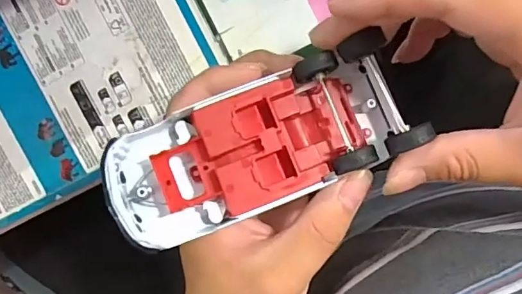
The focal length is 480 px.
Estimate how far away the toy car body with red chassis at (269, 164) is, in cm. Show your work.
Opposite edges: (106, 203), (390, 92)
Physical size: about 13.7 cm
Size in the image = sqrt((390 - 106)^2 + (203 - 92)^2) = 305 px
Depth = focal length * physical size / size in the image = 480 * 13.7 / 305 = 21.6 cm
